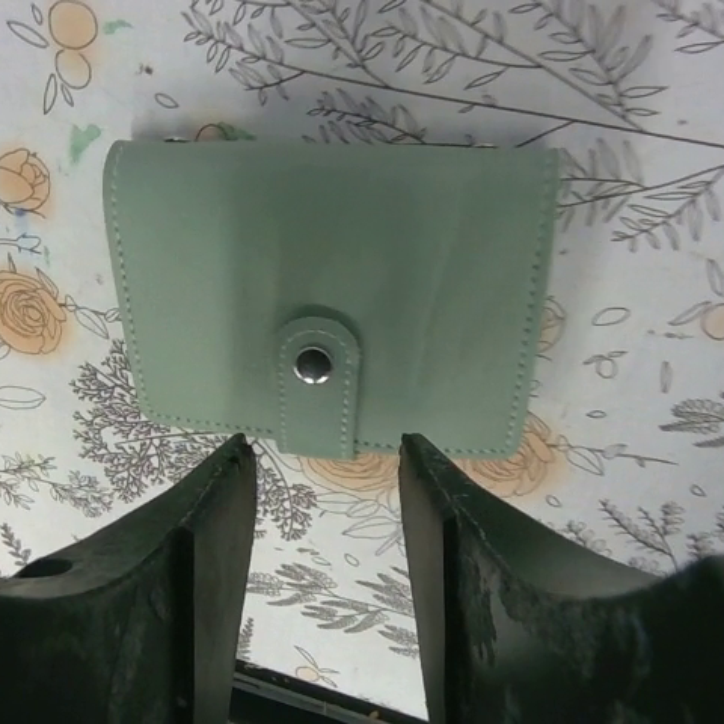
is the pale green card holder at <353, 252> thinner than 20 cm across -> yep
